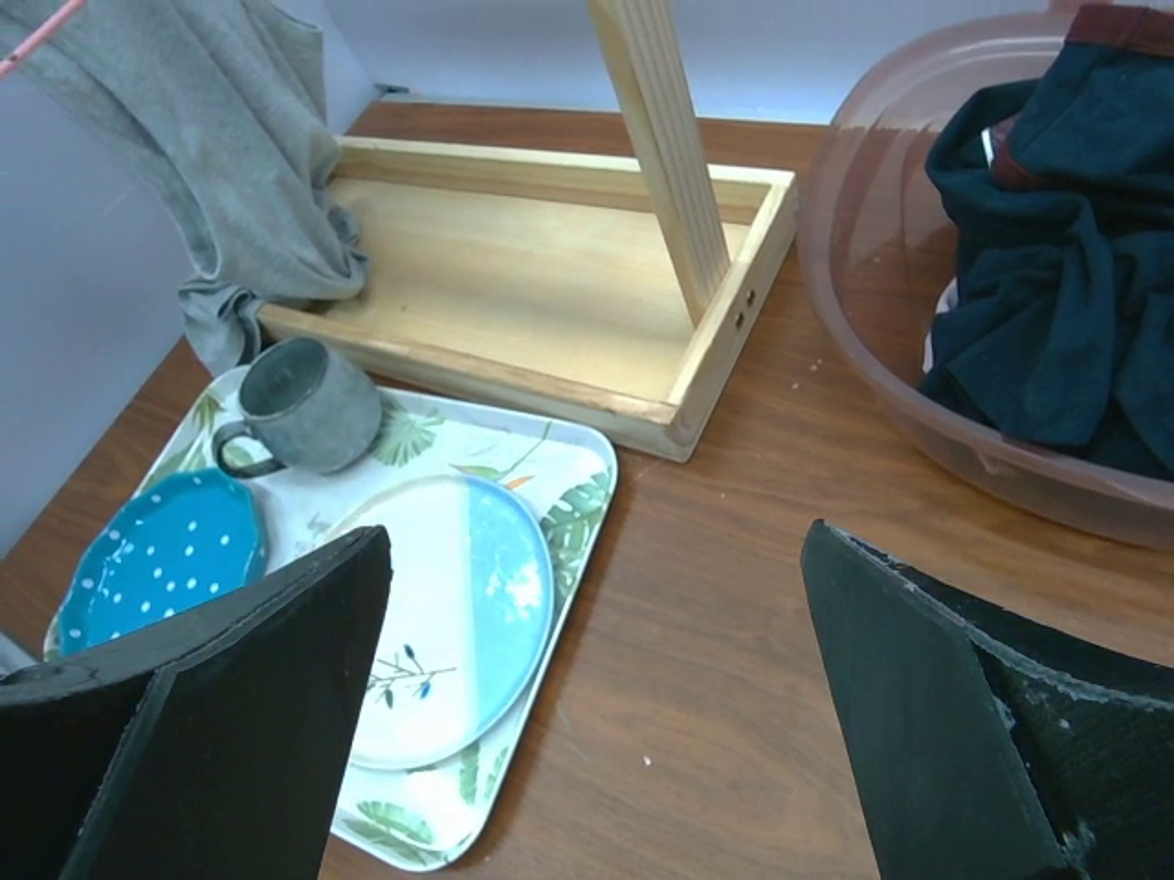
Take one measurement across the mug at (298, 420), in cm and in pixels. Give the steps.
Physical span ≈ 10.5 cm
Opposite edges: (239, 390), (363, 454)
Apparent span = √((363 - 239)² + (454 - 390)²) = 140 px
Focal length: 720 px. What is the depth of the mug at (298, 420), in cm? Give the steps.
Distance = focal length · physical span / apparent span = 720 · 10.5 / 140 = 54.0 cm
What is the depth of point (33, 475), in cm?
72.3
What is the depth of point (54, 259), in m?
0.695
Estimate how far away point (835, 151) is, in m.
0.477
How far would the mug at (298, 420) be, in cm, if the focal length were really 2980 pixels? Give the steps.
Distance = focal length · physical span / apparent span = 2980 · 10.5 / 140 = 223.5 cm
